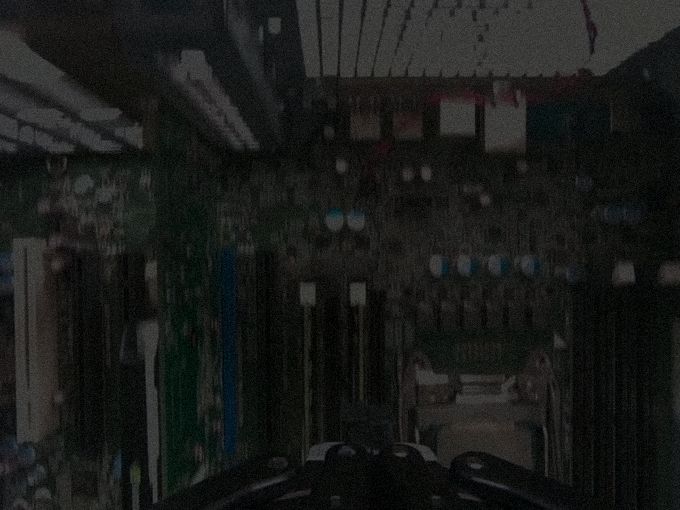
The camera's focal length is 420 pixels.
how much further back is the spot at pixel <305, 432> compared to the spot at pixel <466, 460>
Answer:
Approximately 8.0 cm
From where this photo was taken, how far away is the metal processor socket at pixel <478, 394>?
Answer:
Approximately 18.9 cm
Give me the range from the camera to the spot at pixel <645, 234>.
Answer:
Approximately 19.4 cm
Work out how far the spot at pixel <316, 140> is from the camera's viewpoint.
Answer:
Approximately 19.1 cm
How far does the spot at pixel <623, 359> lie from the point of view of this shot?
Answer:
Approximately 19.3 cm
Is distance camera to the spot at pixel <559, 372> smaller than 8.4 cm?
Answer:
No
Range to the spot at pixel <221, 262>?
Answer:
Approximately 18.2 cm
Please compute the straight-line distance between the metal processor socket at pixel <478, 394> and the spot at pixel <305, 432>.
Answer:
Approximately 8.0 cm
